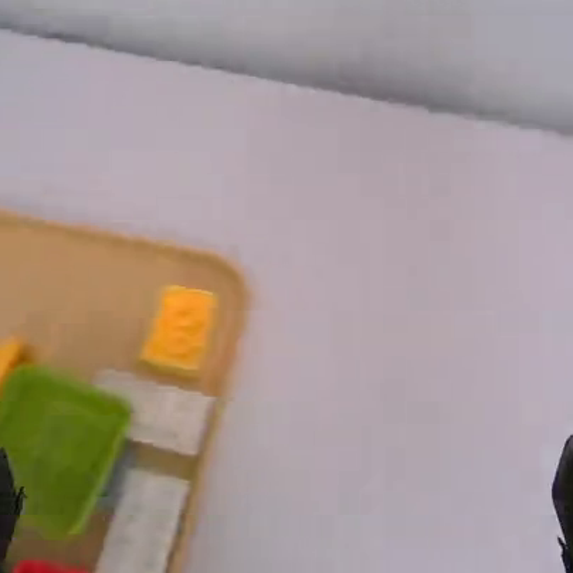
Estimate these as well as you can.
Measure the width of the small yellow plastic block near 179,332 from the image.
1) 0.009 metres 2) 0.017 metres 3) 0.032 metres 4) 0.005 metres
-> 3
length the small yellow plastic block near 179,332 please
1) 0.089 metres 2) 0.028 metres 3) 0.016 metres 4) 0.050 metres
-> 4
